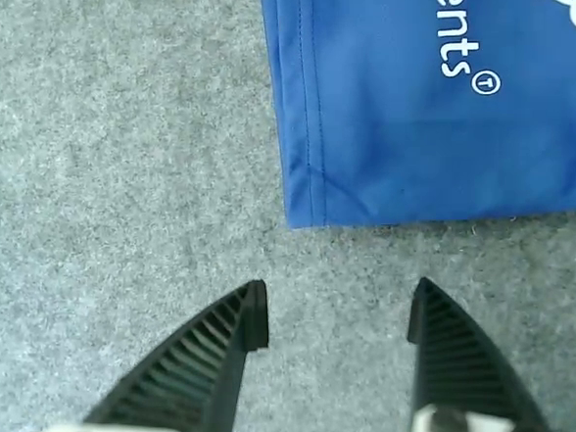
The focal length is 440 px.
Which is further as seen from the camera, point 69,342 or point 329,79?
point 69,342

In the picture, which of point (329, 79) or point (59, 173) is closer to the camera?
point (329, 79)

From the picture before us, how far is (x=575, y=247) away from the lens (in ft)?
0.675

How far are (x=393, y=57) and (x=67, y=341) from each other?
0.229 metres

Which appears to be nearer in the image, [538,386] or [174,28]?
[538,386]

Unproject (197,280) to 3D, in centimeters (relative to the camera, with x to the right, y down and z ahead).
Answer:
(-4.9, 3.5, 23.7)

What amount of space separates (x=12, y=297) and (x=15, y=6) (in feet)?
0.555

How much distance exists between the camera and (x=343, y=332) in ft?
0.731

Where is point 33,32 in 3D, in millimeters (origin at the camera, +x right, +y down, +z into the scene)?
(-146, -106, 258)

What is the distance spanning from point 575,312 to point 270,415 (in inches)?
6.15

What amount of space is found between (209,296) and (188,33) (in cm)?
14.2

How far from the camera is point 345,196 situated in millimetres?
207

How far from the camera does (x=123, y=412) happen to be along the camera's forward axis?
0.081m

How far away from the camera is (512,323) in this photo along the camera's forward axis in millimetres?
210

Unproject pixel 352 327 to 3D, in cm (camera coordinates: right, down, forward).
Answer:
(3.2, 5.6, 22.2)

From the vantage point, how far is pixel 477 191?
0.201 metres

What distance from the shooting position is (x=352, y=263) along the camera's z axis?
0.223m

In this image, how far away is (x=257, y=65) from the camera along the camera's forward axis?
0.770 feet

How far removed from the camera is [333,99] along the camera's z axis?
20.7 centimetres

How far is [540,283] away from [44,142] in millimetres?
272

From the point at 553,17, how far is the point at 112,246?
249 millimetres
